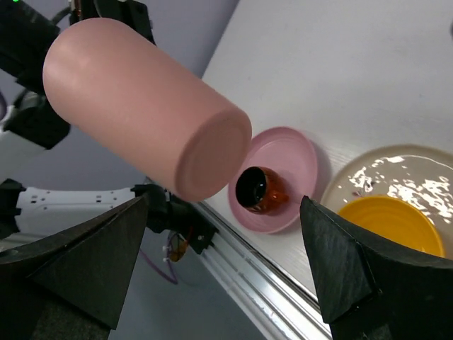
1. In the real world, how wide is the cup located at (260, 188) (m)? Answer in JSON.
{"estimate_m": 0.084}
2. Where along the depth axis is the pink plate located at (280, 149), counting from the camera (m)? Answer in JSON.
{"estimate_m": 0.527}
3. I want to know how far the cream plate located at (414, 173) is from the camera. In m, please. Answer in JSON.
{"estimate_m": 0.351}
